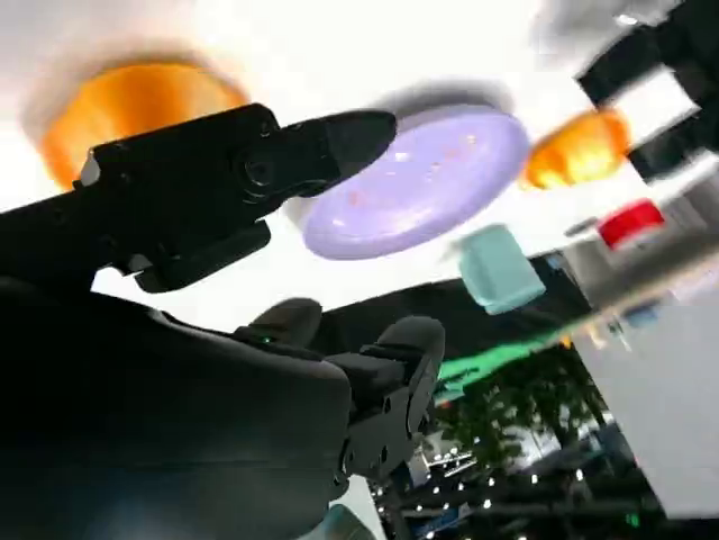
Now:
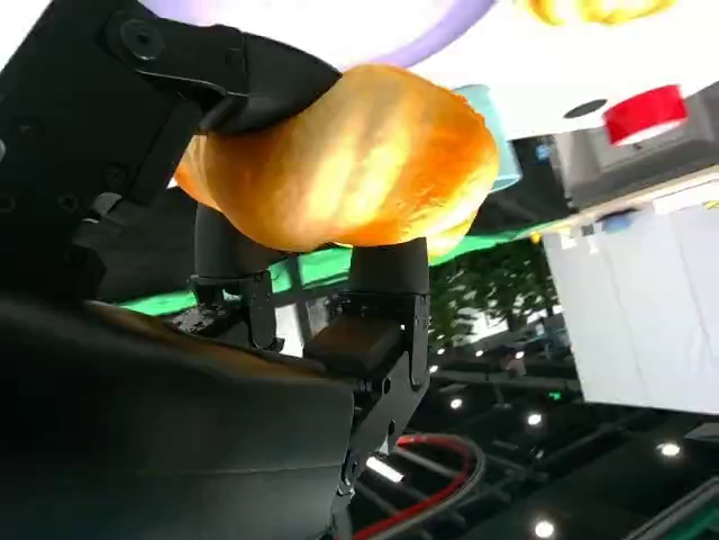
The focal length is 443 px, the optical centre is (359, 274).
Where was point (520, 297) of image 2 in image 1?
[565, 408]
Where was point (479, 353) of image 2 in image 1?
[534, 479]
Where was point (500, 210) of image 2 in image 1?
[526, 318]
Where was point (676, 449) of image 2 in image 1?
out of view
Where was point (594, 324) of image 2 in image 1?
[650, 424]
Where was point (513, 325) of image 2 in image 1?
[565, 441]
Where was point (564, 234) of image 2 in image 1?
[594, 335]
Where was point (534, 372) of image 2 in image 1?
[601, 494]
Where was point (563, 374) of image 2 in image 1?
[634, 491]
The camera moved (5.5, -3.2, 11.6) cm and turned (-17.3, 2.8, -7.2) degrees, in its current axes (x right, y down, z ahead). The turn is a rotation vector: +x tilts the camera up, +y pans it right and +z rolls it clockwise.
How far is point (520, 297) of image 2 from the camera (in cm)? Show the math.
Match in image 1: (565, 408)
Lens distortion: small
With the camera's turn undone = (565, 408) rotated by (17.3, -2.8, 7.2) degrees = (521, 291)
Shift in y = 291 - 297 = -6 px, too small to triangulate
Depth ≈ 434.4 cm
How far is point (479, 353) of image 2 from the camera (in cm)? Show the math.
Match in image 1: (534, 479)
Lens distortion: small
With the camera's turn undone = (534, 479) rotated by (17.3, -2.8, 7.2) degrees = (479, 347)
Shift in y = 347 - 353 = -6 px, too small to triangulate
Depth ≈ 580.0 cm
